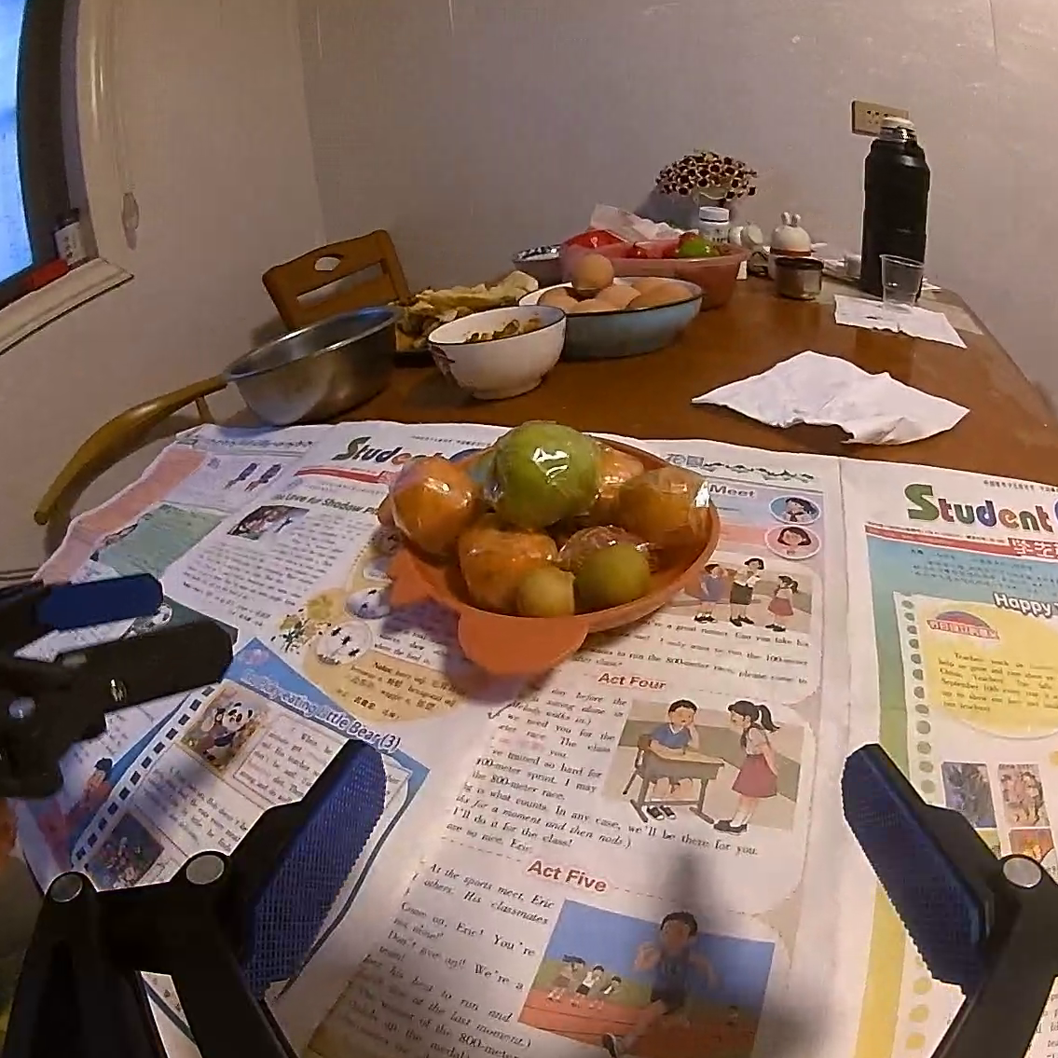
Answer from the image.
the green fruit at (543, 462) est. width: 4.2 centimetres
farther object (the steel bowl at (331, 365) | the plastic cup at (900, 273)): the plastic cup
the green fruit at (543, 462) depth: 21.7 centimetres
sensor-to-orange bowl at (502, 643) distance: 19.4 centimetres
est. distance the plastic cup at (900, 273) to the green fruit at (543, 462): 69.7 centimetres
